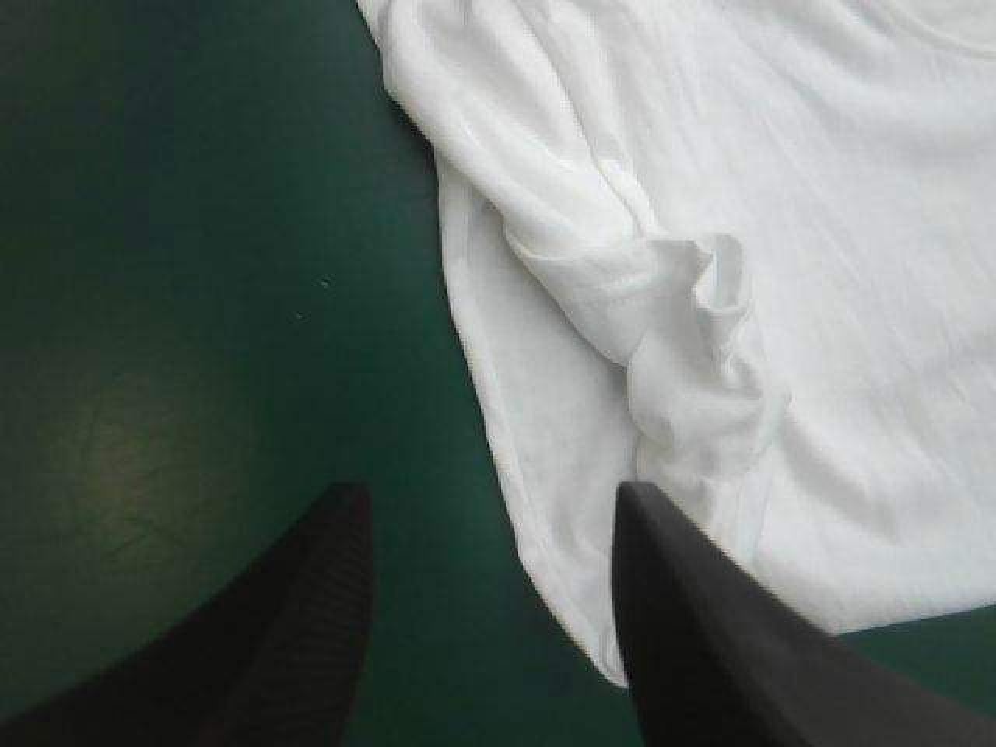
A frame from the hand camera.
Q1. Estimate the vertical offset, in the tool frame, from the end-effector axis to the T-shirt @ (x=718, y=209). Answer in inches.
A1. 0.8 in up.

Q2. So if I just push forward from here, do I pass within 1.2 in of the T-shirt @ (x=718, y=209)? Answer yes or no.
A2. No.

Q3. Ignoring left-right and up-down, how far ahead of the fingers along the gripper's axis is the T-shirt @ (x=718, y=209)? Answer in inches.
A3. Approximately 6.0 in.

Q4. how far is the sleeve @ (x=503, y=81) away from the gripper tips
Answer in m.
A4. Approximately 0.170 m.

